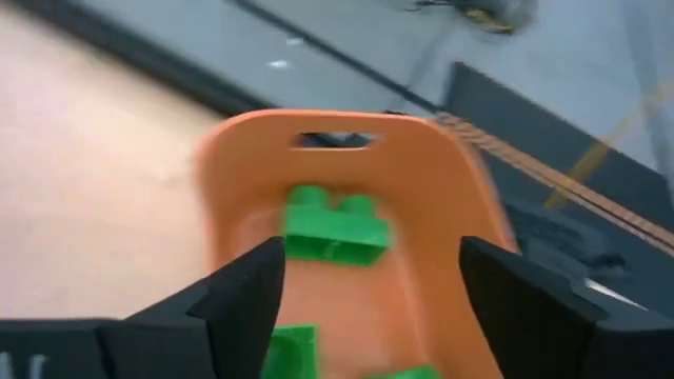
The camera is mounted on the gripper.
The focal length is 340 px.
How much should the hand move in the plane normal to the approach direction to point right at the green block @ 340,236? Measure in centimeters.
left by 1.0 centimeters, then down by 3.3 centimeters
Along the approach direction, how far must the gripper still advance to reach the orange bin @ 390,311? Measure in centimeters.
7.1 centimeters
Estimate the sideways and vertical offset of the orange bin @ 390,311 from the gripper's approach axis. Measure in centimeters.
right by 2.0 centimeters, then down by 8.4 centimeters
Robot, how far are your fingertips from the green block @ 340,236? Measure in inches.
3.1 inches
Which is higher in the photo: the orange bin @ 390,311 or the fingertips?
the fingertips
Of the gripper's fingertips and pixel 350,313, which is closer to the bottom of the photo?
pixel 350,313
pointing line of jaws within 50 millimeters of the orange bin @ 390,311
no
